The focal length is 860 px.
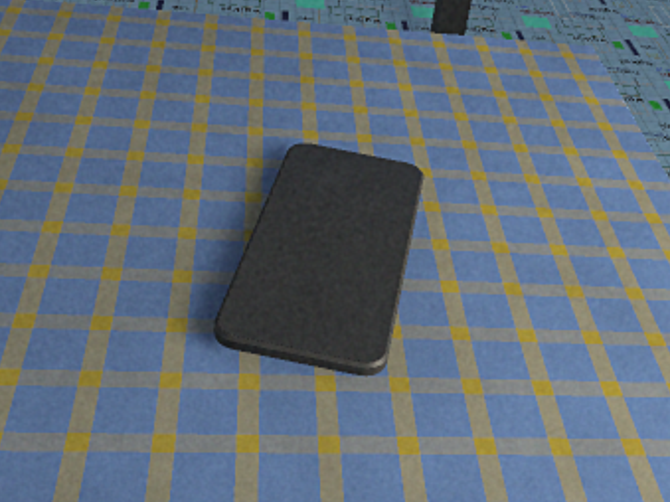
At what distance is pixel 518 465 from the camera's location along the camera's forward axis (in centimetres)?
34.0

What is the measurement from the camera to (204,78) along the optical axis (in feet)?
1.794

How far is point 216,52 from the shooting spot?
1.882 feet

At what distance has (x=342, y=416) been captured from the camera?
13.83 inches

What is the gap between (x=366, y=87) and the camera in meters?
0.559

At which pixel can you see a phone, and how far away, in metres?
[325, 261], 0.411 metres

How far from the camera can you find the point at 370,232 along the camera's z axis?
1.418 feet

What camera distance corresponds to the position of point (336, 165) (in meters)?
0.474

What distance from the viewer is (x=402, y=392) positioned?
14.34 inches
